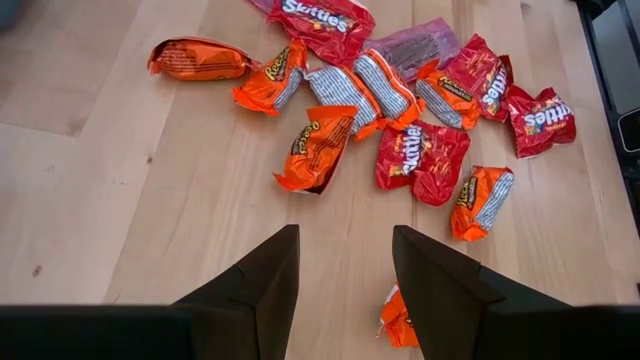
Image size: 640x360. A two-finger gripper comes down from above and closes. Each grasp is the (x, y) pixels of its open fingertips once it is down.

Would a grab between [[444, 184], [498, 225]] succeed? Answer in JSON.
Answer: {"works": false, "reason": "blocked"}

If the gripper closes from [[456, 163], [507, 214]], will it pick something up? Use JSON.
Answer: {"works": true}

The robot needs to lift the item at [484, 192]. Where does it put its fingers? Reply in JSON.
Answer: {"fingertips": [[453, 168], [506, 214]]}

